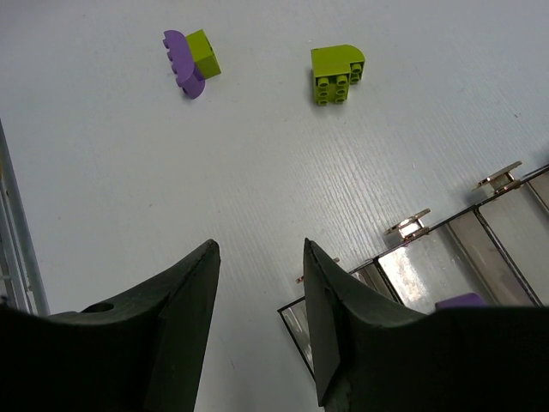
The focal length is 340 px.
[request] Moving left or right — which one takes the gripper toward the purple lego at 190,79?
[reply] Left.
[request] Assuming the green lego at 338,64 does not move, does the gripper need to slide leftward to line up with it?
[reply] No.
